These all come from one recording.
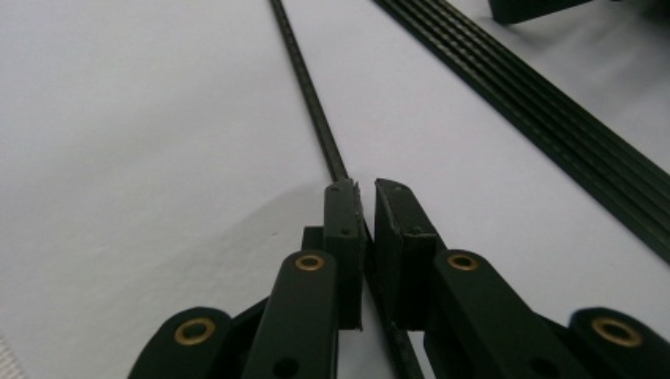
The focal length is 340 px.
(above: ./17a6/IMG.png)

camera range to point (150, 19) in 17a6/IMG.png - 13.6 cm
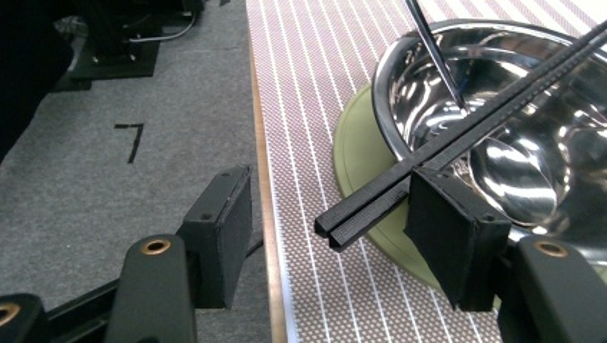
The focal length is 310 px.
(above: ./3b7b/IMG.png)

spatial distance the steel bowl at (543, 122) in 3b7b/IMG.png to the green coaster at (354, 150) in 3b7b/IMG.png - 11.0 cm
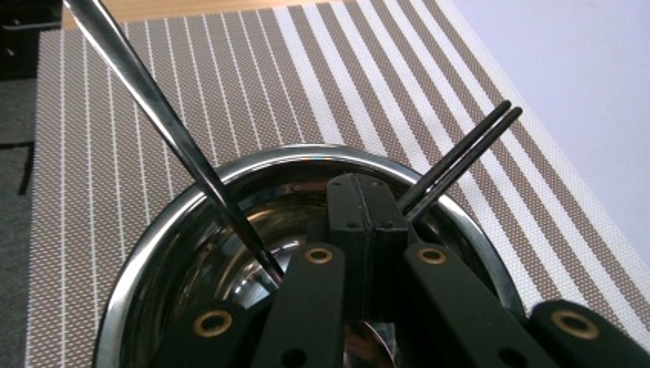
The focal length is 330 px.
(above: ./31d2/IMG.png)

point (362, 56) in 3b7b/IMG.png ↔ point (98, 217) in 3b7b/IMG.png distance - 93.7 cm
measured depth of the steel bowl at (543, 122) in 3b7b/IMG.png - 17.7 cm
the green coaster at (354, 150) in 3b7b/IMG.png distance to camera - 17.8 cm
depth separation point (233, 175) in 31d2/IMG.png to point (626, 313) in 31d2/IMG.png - 4.7 cm
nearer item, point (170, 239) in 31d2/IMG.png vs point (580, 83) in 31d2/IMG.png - point (170, 239) in 31d2/IMG.png
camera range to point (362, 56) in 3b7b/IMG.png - 23.3 cm
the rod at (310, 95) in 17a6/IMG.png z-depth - 13.2 cm
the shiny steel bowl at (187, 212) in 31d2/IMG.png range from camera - 11.8 cm
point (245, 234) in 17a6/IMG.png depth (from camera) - 10.9 cm
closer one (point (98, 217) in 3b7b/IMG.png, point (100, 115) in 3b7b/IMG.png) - point (98, 217) in 3b7b/IMG.png
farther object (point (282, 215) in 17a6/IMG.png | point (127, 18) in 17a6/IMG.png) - point (127, 18) in 17a6/IMG.png
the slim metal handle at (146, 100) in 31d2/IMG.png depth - 11.0 cm
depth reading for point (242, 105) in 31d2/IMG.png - 20.6 cm
